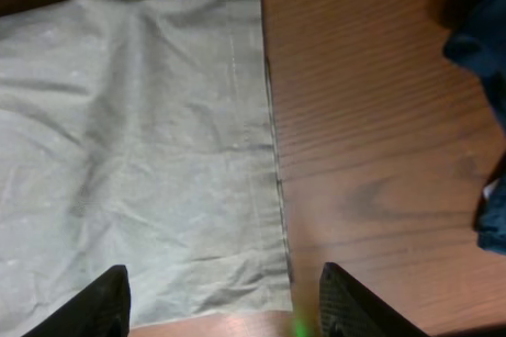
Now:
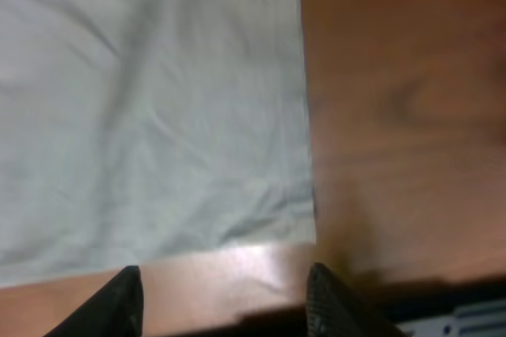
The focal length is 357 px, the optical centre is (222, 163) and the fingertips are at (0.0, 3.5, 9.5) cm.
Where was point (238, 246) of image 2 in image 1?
[216, 315]
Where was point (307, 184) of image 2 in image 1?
[282, 258]
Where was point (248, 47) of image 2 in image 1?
[218, 137]
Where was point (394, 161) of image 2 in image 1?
[363, 246]
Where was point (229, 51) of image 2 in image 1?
[198, 141]
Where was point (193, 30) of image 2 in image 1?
[159, 124]
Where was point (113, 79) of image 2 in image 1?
[80, 171]
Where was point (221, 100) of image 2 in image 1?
[191, 185]
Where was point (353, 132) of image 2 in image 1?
[324, 220]
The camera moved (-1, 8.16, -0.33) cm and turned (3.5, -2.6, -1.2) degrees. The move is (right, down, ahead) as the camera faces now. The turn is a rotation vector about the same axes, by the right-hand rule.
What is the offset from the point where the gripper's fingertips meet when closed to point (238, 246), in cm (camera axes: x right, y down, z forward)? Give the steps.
Match in image 1: (216, 315)
Lens distortion: small
Corrected for the turn = (216, 315) rotated by (-3.5, 2.6, 1.2) degrees = (229, 342)
Shift in y = 342 - 246 = 96 px
Pixels from centre = 342 - 163 = 179 px
Depth = (focal length * move down - pixels from centre * move ahead) / shift = (357 * 8.16 - 179 * (-0.33)) / 96 = (2913.12 - (-59.07)) / 96 = 2972.19 / 96 = 31.0 cm
Right of the camera = (x - centre x) * depth / focal length = (238 - 222) * 31.0 / 357 = 1.4 cm
Down from the camera = (y - centre y) * depth / focal length = (246 - 163) * 31.0 / 357 = 7.2 cm
From the fingertips = (right, down, depth) - fingertips = (1.4, 7.2, 31.0) - (0.0, 3.5, 9.5) = (1.4, 3.7, 21.5) cm
Would the fingertips close on that exact spot? no
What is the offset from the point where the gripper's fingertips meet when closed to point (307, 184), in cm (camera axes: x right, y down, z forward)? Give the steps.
Match in image 1: (282, 258)
Lens distortion: small
Corrected for the turn = (282, 258) rotated by (-3.5, 2.6, 1.2) degrees = (298, 284)
Shift in y = 284 - 184 = 100 px
Pixels from centre = 284 - 163 = 121 px
Depth = (focal length * move down - pixels from centre * move ahead) / shift = (357 * 8.16 - 121 * (-0.33)) / 100 = (2913.12 - (-39.93)) / 100 = 2953.05 / 100 = 29.5 cm
Right of the camera = (x - centre x) * depth / focal length = (307 - 222) * 29.5 / 357 = 7.0 cm
Down from the camera = (y - centre y) * depth / focal length = (184 - 163) * 29.5 / 357 = 1.7 cm
From the fingertips = (right, down, depth) - fingertips = (7.0, 1.7, 29.5) - (0.0, 3.5, 9.5) = (7.0, -1.8, 20.0) cm
Would the fingertips close on that exact spot? no
